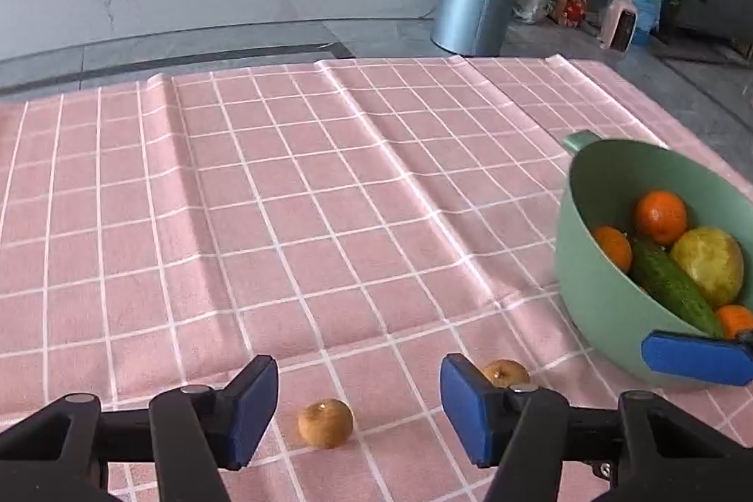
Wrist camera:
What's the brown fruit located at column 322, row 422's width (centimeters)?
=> Looks like 2.6 cm.
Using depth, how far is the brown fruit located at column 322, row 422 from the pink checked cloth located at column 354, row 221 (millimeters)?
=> The distance is about 165 mm.
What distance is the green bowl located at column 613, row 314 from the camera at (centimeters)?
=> 26.0 cm or so.
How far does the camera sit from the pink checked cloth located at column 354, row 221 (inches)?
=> 14.4 in from the camera.
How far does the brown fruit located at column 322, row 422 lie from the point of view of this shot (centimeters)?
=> The depth is 23.2 cm.
